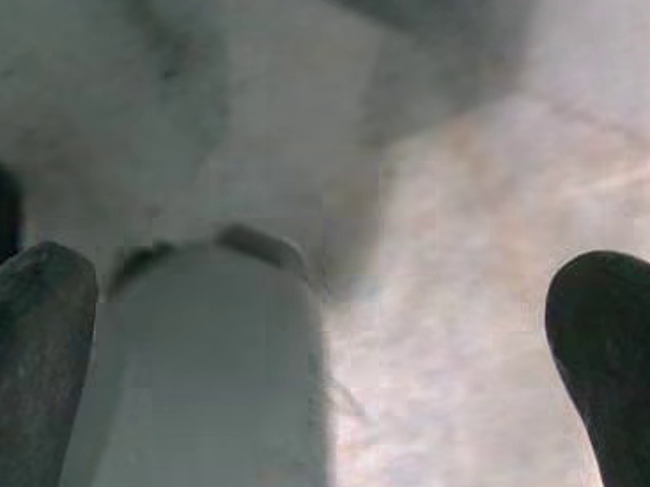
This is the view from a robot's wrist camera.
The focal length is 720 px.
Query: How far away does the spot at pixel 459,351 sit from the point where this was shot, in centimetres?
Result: 65.8cm
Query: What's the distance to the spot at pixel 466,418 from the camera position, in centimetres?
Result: 66.6cm
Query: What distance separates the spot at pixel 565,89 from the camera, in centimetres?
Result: 63.4cm
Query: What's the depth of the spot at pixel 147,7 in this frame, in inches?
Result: 23.9in
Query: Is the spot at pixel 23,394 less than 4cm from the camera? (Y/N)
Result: N
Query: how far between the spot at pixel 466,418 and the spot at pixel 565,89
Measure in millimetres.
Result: 305mm
